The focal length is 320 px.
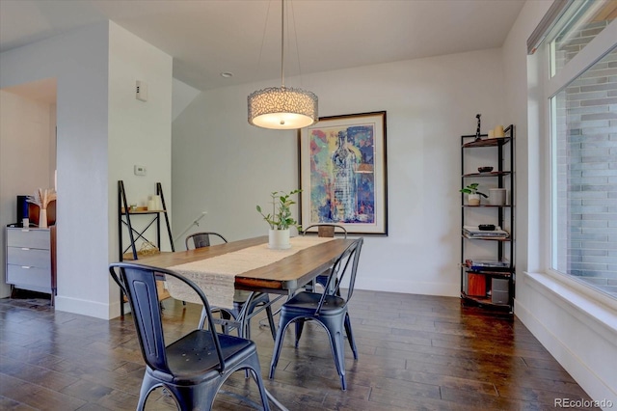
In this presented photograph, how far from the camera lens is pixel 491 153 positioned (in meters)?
3.55

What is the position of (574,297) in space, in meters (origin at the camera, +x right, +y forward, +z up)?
(1.67, 2.01, -0.58)

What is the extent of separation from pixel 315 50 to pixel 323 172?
1.43 metres

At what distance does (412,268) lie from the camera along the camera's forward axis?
386 cm

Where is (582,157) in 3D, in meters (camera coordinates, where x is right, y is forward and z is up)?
(1.84, 2.15, 0.32)

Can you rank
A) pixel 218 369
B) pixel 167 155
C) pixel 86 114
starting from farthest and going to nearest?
pixel 167 155
pixel 86 114
pixel 218 369

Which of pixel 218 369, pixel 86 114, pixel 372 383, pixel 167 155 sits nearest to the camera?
pixel 218 369

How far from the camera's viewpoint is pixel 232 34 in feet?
10.8

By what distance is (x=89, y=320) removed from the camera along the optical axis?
3.01 m

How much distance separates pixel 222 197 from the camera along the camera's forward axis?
4.80 meters

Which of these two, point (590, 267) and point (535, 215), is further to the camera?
point (535, 215)

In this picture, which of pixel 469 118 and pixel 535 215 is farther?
pixel 469 118

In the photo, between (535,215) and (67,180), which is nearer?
(535,215)

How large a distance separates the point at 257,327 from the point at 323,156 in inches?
89.9

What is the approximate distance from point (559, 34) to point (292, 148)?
294 cm

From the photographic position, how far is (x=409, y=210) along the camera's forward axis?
3863mm

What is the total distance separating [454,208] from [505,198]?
0.56m

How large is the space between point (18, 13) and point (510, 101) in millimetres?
4787

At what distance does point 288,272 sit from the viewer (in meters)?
1.52

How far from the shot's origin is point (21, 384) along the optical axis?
1.94 m

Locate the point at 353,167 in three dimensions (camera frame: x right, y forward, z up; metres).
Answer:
(0.57, 4.04, 0.48)

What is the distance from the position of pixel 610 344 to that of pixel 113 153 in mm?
3926

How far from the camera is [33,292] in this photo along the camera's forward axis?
3930 millimetres
